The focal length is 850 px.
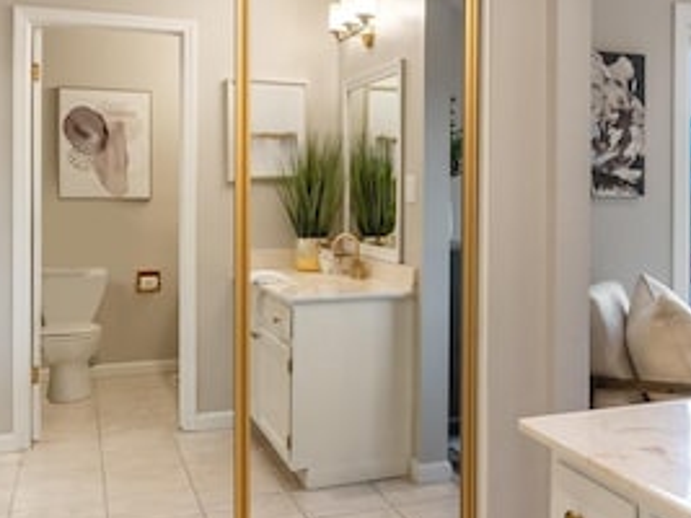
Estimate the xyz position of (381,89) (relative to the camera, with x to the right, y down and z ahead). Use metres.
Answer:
(0.12, -0.54, 2.70)

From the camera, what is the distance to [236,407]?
2.61 metres

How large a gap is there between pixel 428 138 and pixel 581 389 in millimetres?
962

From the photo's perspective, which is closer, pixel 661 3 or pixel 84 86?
pixel 84 86

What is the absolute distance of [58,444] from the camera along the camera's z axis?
2604 millimetres

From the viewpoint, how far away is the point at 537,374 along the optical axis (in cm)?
278

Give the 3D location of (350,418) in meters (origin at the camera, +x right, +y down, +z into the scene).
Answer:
(0.03, 0.52, 2.88)

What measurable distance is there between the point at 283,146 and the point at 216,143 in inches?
7.6

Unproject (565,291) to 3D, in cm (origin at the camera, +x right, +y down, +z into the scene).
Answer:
(71, 10, 268)

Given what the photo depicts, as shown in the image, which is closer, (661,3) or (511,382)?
(511,382)

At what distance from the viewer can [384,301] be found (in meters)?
2.85

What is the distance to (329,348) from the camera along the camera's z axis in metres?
2.84

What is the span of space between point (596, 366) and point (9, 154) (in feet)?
6.55

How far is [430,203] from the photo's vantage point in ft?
9.11

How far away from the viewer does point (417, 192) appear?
9.08ft

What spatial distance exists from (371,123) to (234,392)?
913 millimetres

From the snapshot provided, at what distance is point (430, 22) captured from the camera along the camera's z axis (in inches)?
107

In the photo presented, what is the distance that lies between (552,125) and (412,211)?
533 millimetres

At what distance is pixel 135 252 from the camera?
2566 millimetres

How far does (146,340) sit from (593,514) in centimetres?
153
